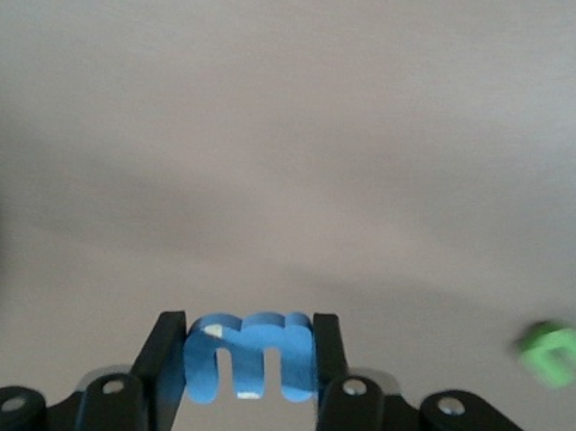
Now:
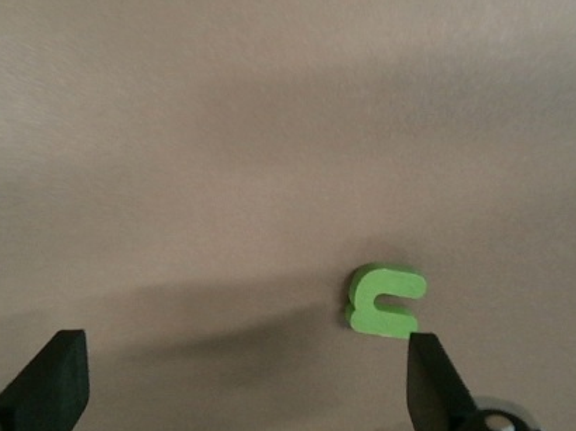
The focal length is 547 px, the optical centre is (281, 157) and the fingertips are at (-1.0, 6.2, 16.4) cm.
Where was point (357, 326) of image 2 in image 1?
[526, 360]
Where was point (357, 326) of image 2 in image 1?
[526, 360]
